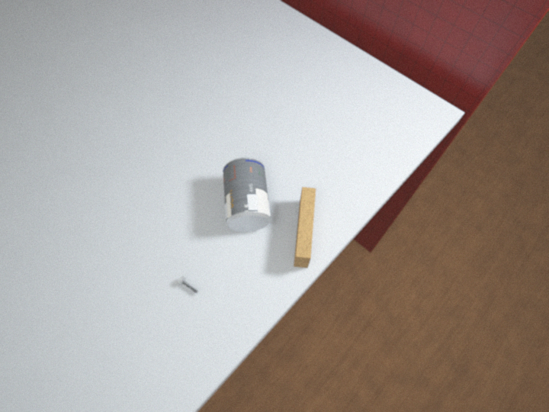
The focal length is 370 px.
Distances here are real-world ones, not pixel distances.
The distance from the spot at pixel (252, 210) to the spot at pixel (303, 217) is 8.5 centimeters.
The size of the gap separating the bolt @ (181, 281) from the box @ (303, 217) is 15.7 centimeters.
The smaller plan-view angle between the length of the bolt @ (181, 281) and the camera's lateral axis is 33 deg.
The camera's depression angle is 63 deg.
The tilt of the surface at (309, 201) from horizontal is 0 deg.
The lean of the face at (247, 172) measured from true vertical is 81 deg.
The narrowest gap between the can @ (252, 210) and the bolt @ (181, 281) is 10.7 centimeters.
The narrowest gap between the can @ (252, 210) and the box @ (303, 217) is 4.6 centimeters.
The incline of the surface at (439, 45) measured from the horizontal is 90 deg.
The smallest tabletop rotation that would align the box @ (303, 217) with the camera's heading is 5 deg.
